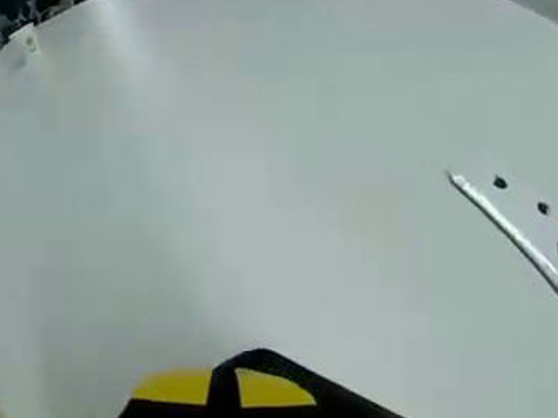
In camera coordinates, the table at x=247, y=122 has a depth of 25 centimetres.
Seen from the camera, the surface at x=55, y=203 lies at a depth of 22 centimetres.
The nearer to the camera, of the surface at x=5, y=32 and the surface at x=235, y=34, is the surface at x=235, y=34.
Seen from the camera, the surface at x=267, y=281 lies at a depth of 17 centimetres.
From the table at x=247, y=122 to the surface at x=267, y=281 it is 14 centimetres.
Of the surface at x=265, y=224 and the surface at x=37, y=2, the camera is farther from the surface at x=37, y=2.
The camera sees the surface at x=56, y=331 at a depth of 15 centimetres.
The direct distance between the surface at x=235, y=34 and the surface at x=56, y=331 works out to 39 centimetres.
